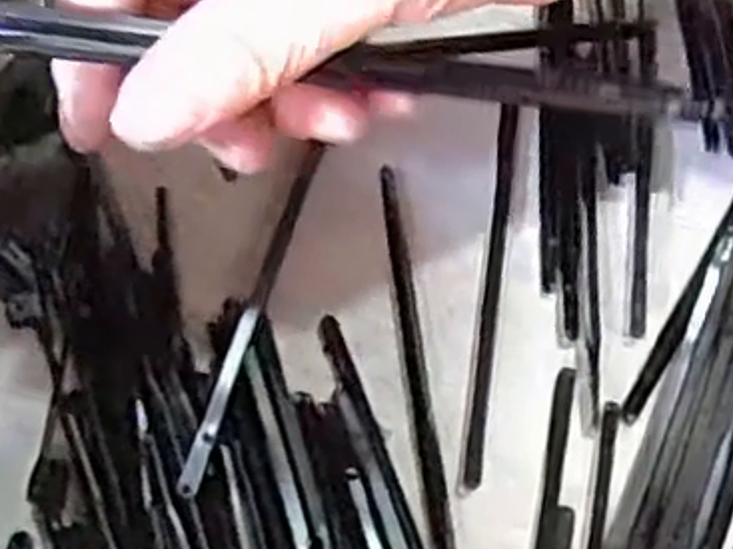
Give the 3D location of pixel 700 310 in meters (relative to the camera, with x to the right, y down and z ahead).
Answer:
(0.076, 0.008, 0.269)

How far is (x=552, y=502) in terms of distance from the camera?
9.89 inches

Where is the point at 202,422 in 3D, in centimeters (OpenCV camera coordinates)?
(-3.4, 3.1, 25.5)

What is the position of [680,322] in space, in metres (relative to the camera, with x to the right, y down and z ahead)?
(0.071, 0.011, 0.268)

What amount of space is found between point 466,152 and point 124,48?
0.298 feet

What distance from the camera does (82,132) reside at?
241 millimetres

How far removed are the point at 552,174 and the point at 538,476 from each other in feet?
0.248

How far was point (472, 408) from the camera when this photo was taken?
263 millimetres

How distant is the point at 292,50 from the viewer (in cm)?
22.3

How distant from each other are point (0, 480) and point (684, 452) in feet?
0.481

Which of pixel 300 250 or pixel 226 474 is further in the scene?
pixel 300 250

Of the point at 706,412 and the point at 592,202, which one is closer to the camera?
the point at 706,412

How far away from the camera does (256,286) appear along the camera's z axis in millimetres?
276

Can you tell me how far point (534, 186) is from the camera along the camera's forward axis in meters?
0.286

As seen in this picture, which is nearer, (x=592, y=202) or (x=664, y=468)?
(x=664, y=468)

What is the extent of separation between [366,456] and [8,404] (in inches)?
3.17

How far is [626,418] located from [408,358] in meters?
0.050

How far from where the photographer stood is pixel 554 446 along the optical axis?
25.6 centimetres

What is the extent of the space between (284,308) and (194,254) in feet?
0.081

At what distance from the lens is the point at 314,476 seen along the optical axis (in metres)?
0.254

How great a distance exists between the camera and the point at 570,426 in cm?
25.8
